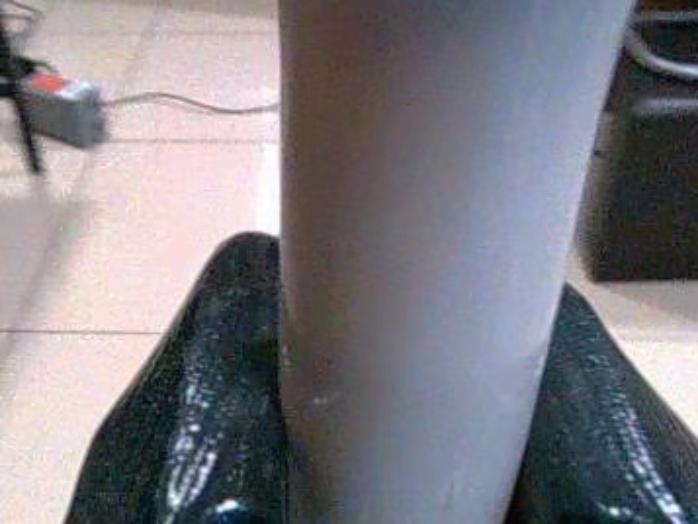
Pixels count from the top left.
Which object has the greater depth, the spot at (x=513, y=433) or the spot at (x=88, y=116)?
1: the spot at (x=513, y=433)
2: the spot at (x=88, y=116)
2
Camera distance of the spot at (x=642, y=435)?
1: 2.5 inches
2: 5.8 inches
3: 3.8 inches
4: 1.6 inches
1
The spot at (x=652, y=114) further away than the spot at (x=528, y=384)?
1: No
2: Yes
2
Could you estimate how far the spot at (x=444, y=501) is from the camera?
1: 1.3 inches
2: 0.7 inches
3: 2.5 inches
3
